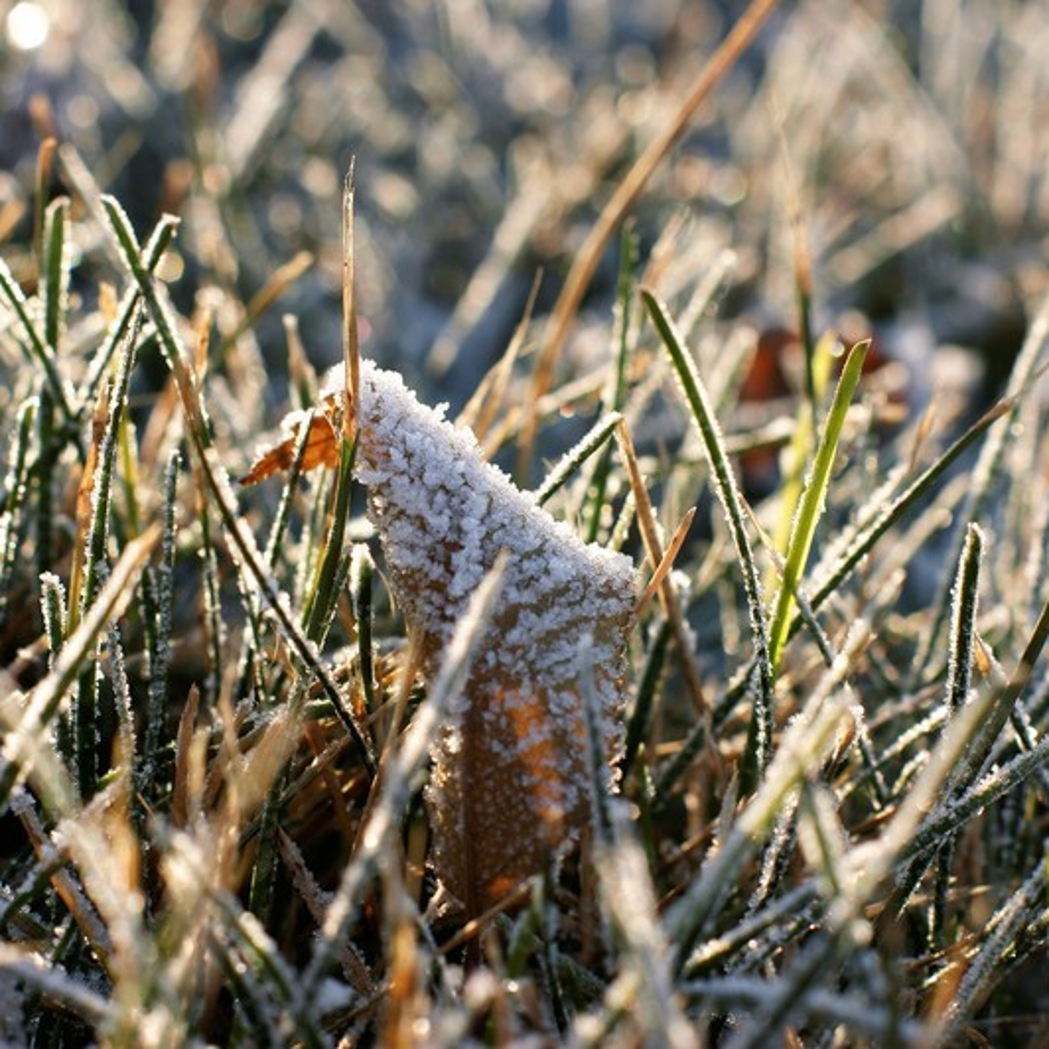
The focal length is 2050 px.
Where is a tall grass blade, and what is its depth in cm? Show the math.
Pixel: (740, 541)
Edge pixels: (649, 292), (760, 781)
Apparent span = √((760 − 649)² + (781 − 292)²) = 501 px
Actual span ≈ 4.6 cm
Depth = focal length × actual span / apparent span = 2050 × 4.6 / 501 = 18.8 cm
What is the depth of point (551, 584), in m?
0.181
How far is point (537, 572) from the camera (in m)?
0.181
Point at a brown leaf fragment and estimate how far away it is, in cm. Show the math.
Pixel: (517, 651)
Edge pixels: (395, 375), (549, 868)
Apparent span = √((549 − 395)² + (868 − 375)²) = 516 px
Actual span ≈ 4.6 cm
Depth = focal length × actual span / apparent span = 2050 × 4.6 / 516 = 18.3 cm
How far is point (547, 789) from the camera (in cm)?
18.3
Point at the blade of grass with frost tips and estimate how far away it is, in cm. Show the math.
Pixel: (217, 472)
Edge pixels: (107, 196), (371, 771)
Apparent span = √((371 − 107)² + (771 − 196)²) = 633 px
Actual span ≈ 5.5 cm
Depth = focal length × actual span / apparent span = 2050 × 5.5 / 633 = 17.8 cm
